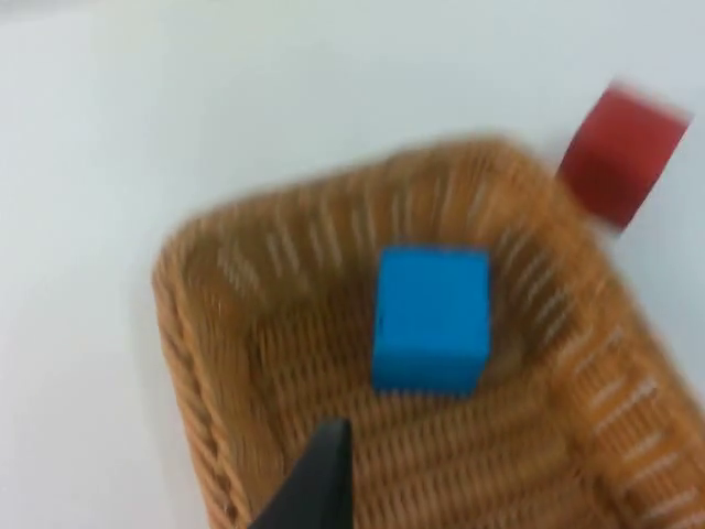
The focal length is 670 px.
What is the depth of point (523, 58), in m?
0.460
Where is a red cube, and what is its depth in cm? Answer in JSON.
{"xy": [621, 153], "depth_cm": 35.5}
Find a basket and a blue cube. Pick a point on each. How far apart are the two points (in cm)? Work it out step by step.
Basket: at (177, 289), depth ~ 29.5 cm
Blue cube: at (432, 320), depth ~ 29.4 cm
Offset across the image ~ 11.2 cm
Depth offset = 29.5 - 29.4 = 0.1 cm
Straight-line distance = sqrt(offset across the image**2 + depth offset**2) = sqrt(11.2**2 + 0.1**2) = 11.2 cm
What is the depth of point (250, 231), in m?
0.318
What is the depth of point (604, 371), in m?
0.308
